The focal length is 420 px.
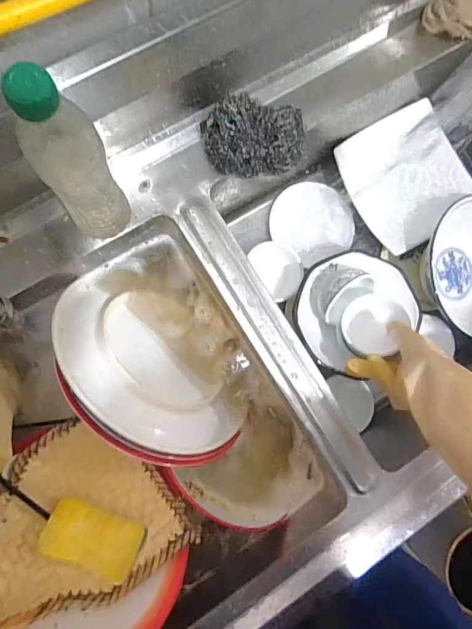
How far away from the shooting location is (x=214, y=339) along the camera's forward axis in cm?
56.3

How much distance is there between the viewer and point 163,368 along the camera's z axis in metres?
0.529

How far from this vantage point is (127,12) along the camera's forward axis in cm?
37.4

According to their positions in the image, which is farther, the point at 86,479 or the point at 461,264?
the point at 461,264

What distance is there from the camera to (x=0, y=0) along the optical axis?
0.274m

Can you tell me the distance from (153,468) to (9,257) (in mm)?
299

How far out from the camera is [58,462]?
0.513 metres

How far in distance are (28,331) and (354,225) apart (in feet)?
1.761

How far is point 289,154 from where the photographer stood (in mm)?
496

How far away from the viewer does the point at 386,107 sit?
0.644 meters

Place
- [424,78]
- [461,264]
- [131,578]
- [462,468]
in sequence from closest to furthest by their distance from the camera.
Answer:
[462,468] < [131,578] < [424,78] < [461,264]

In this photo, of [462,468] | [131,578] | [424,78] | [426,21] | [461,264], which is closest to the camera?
[462,468]

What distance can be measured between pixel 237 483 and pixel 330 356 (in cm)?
22.8

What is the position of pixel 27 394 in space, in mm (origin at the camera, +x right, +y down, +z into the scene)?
(-267, 102, 536)

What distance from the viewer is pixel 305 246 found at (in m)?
0.714

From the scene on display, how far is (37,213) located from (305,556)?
0.507 meters

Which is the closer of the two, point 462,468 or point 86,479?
point 462,468

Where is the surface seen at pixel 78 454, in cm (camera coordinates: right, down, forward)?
(-19.5, 17.4, 51.9)

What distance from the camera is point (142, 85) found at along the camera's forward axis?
0.408 m

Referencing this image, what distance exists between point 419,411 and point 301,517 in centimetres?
19.5

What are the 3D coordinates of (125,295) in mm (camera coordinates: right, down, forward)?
(-145, -26, 552)

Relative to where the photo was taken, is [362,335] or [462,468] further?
[362,335]

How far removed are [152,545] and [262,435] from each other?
0.185 meters
